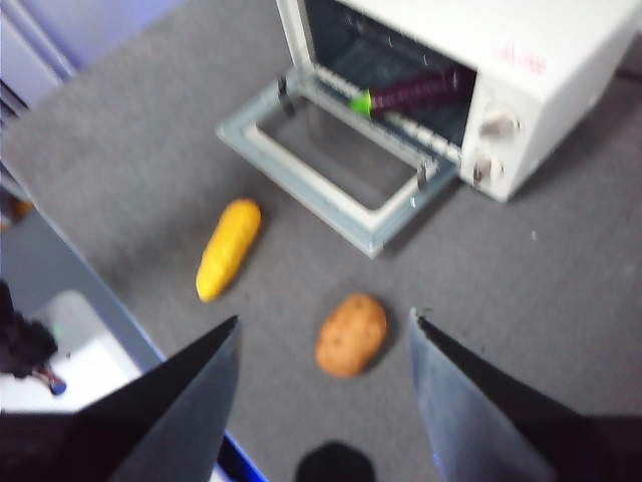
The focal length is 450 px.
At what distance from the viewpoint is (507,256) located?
21.00 inches

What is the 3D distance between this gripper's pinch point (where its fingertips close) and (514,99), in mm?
354

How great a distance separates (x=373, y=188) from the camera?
59.9 cm

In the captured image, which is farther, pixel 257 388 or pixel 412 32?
pixel 257 388

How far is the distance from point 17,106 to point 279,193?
1.16 metres

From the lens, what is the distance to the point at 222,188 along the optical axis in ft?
2.06

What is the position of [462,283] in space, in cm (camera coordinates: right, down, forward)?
(15.6, 5.1, 52.7)

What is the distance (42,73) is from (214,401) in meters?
1.55

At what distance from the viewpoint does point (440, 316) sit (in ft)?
1.69

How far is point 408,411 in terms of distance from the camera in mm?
477

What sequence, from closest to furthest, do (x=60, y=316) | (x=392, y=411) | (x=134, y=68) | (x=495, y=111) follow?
(x=495, y=111) → (x=392, y=411) → (x=60, y=316) → (x=134, y=68)

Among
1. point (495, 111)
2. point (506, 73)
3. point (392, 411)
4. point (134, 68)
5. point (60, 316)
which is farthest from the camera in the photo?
point (134, 68)

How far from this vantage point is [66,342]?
0.56 m

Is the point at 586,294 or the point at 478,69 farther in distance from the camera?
the point at 586,294

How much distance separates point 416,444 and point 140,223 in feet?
1.46

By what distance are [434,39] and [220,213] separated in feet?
1.13

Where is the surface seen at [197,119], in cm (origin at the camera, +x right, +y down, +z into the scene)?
(-20.0, -18.1, 68.8)

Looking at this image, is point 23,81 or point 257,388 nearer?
point 257,388

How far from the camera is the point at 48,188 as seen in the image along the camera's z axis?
66.7 centimetres

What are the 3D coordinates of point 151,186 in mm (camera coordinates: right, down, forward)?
(-252, -76, 646)

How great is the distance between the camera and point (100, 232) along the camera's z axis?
2.043 feet

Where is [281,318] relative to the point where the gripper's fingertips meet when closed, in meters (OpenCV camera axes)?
(-0.057, 0.069, 0.404)

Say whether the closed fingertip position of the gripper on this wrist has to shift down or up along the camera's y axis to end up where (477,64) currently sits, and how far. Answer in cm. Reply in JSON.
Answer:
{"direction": "up", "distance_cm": 18.3}

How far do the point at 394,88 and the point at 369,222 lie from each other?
15.7cm

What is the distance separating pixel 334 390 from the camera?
496 mm

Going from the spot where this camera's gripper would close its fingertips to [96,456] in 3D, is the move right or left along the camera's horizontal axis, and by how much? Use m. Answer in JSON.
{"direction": "left", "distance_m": 0.031}

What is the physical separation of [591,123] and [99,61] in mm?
768
